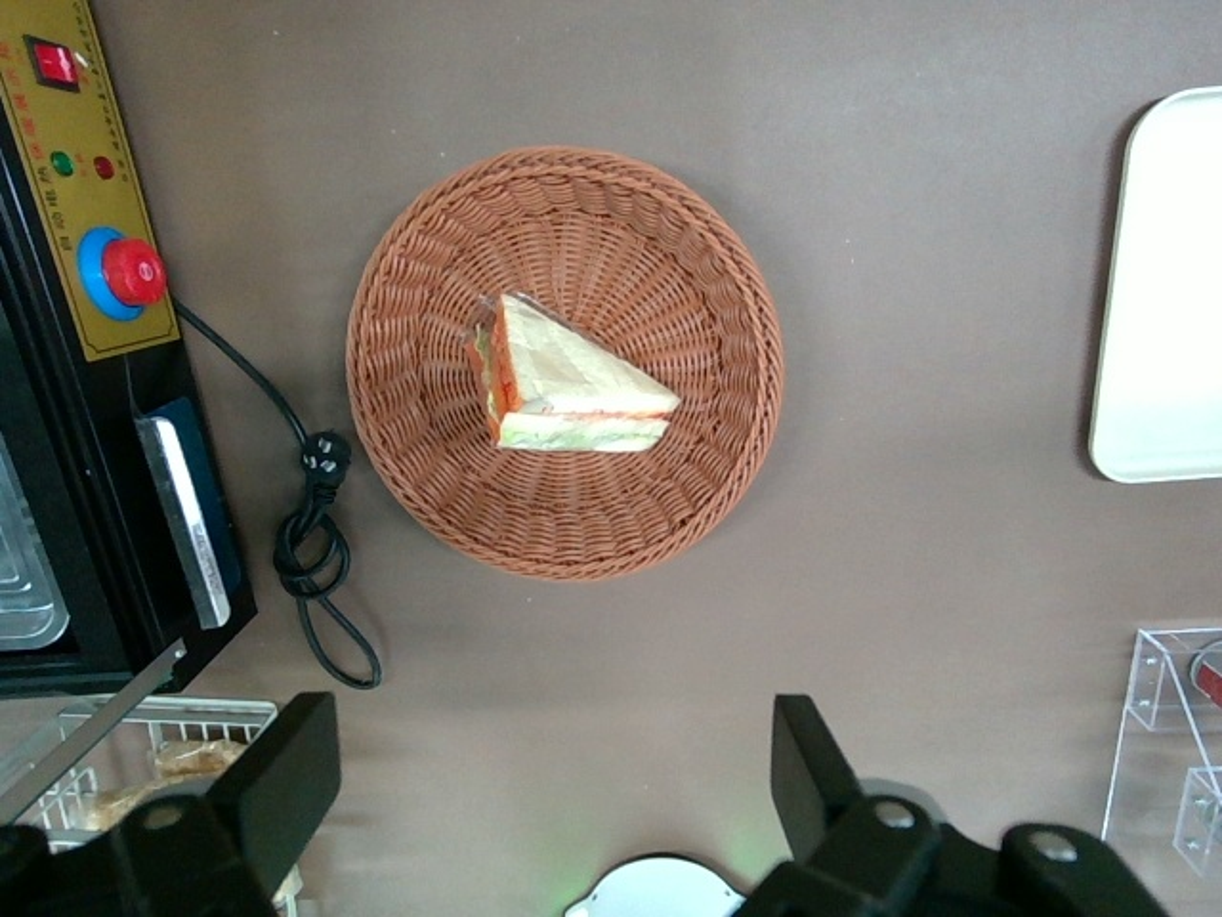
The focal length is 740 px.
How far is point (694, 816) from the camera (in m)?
0.679
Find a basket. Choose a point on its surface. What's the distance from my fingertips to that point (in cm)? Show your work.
Where the fingertips would meet: pixel (561, 706), depth ≈ 16.3 cm
Basket: pixel (650, 218), depth ≈ 48.3 cm
Ahead = object depth - fingertip depth = 48.3 - 16.3 = 32.0 cm
Right of the fingertips ≈ 3.4 cm
Down from the fingertips ≈ -21.5 cm
Distance = √(ahead² + right² + down²) = √(32.0² + 3.4² + (-21.5)²) = 38.7 cm
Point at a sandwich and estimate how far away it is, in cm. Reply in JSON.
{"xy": [573, 383], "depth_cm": 45.4}
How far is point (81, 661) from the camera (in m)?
0.470
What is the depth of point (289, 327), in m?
0.549
